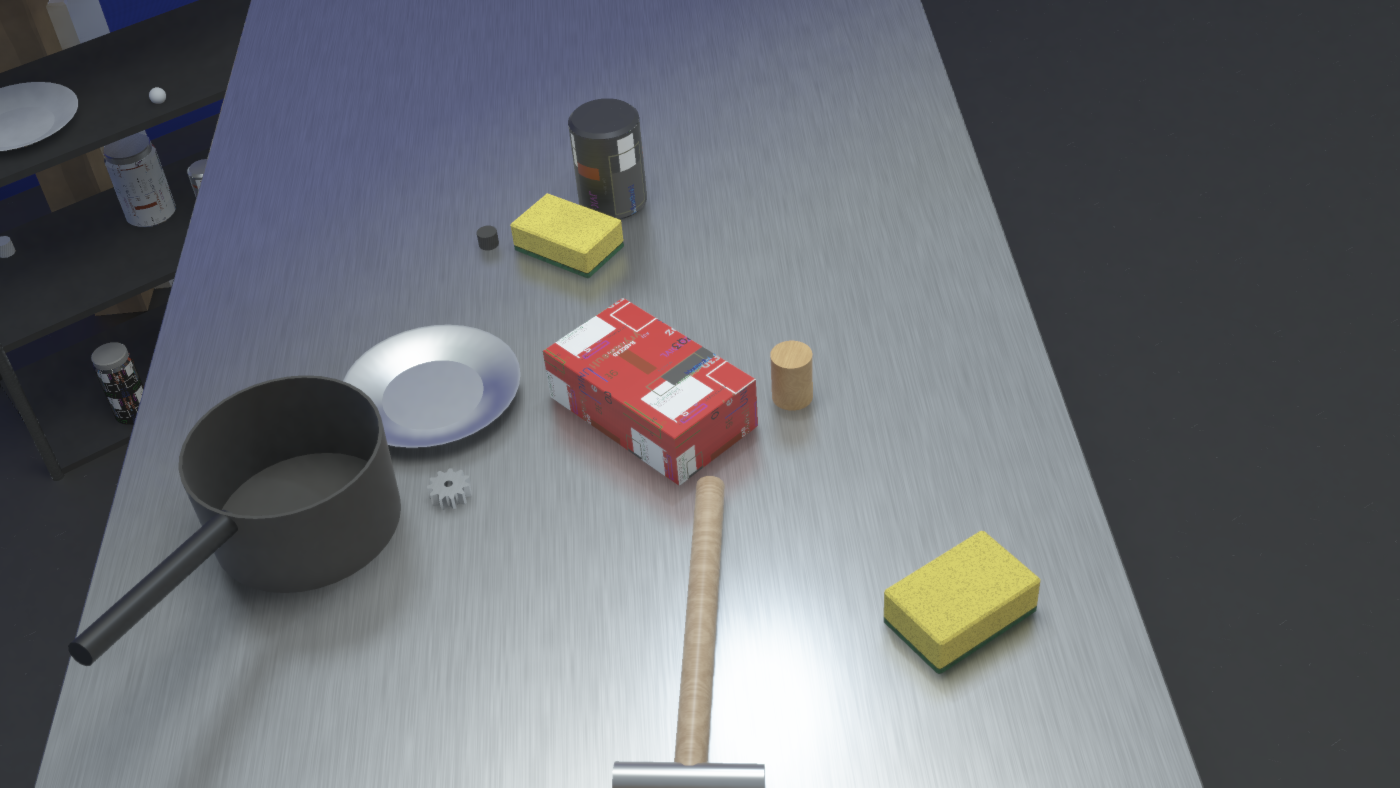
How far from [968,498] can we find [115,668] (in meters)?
0.72

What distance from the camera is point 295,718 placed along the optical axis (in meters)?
1.22

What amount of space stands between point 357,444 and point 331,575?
14.5 cm

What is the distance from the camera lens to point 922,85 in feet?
6.00

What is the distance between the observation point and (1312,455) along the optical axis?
8.591 ft

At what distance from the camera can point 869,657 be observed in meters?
1.23

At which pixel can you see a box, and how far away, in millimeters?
(652,390), 1385 millimeters

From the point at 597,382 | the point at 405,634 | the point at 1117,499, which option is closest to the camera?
the point at 405,634

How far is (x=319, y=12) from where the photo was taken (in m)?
2.04

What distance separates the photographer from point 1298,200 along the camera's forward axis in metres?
3.13

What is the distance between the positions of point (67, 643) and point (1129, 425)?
178.8cm

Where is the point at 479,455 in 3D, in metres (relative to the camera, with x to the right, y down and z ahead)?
(-0.200, 0.056, 1.423)

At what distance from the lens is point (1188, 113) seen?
337.5cm

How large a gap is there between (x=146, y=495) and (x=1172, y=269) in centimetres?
214.1

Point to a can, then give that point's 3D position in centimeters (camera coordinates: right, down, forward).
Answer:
[608,157], at (-9.4, -24.4, 161.3)

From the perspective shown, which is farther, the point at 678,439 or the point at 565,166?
the point at 565,166

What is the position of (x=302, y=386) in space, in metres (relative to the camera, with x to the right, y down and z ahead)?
(-0.350, -0.007, 1.379)

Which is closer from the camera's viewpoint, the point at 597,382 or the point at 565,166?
the point at 597,382

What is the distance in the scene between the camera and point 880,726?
1184mm
